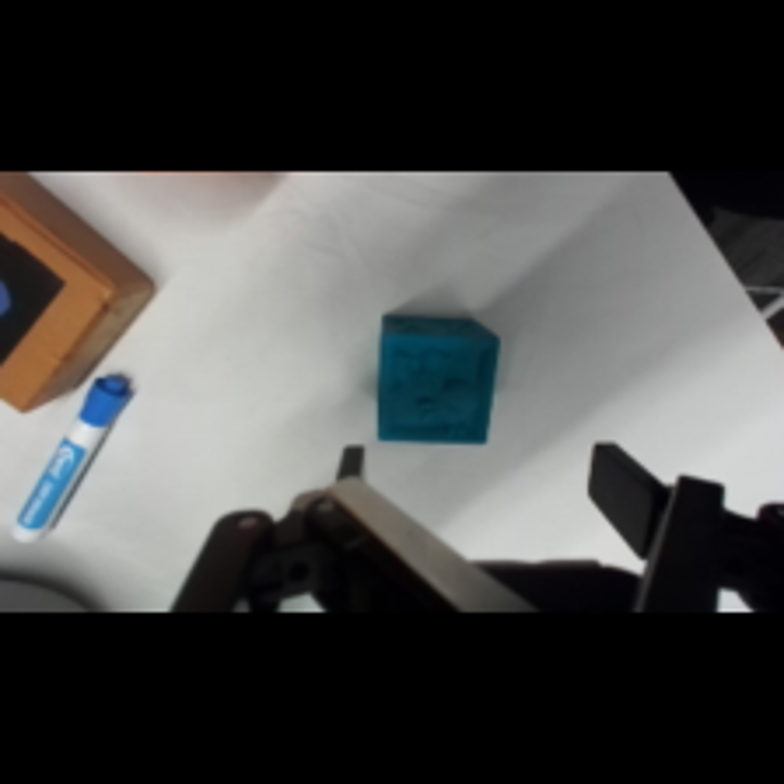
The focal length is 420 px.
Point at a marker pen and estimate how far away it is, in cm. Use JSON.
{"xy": [75, 453], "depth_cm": 24.4}
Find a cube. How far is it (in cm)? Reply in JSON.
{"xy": [439, 379], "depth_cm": 20.0}
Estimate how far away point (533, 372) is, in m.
0.255
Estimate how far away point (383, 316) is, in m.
0.239
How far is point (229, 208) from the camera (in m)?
0.220
